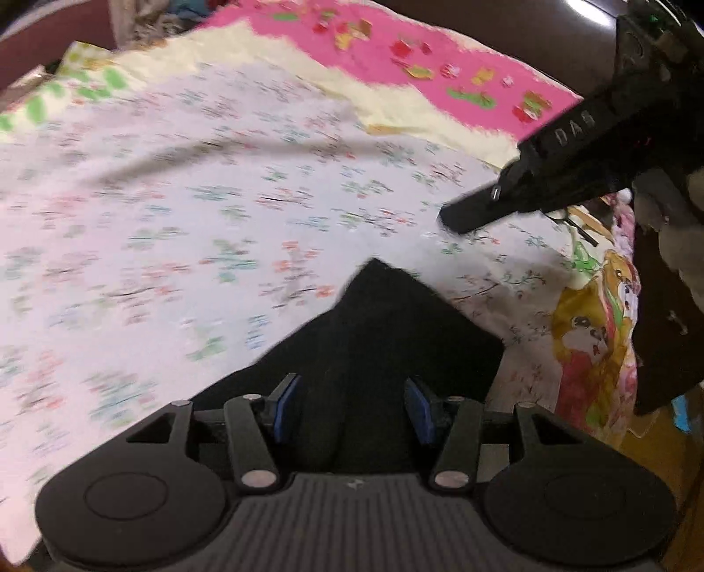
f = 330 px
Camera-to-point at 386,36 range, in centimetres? In this image, the depth of the point at 386,36 is roughly 59.7 cm.
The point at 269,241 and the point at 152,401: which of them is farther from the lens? Comparing the point at 152,401 and the point at 269,241, the more distant object is the point at 269,241.
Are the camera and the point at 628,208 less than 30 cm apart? nope
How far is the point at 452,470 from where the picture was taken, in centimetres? Relative to the camera, the point at 452,470 sits at a depth of 6.3 cm.
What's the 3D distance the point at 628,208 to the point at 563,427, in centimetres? The actual distance between the point at 628,208 and the point at 563,427 is close to 84.5 cm.
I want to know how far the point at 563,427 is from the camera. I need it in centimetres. Along the camera's viewing axis, the point at 563,427 is 7.4 cm out.
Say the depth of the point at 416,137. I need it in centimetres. From the look of it, the point at 416,137 is 39.5 cm from the camera.
